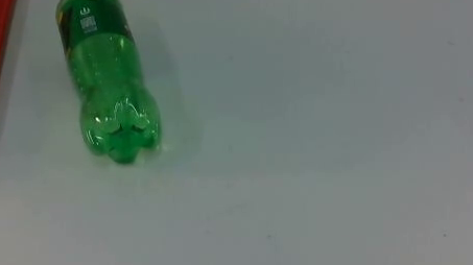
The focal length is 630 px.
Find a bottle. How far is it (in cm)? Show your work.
Location: (119, 119)
Endpoints: (70, 70), (135, 49)
Size in the image = √((135 − 70)² + (70 − 49)²) = 68 px
Physical size ≈ 5.6 cm
Depth = focal length × physical size ÷ size in the image = 630 × 5.6 ÷ 68 = 51.9 cm
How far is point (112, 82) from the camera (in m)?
0.49
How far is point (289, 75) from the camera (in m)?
0.57
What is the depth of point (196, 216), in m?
0.47
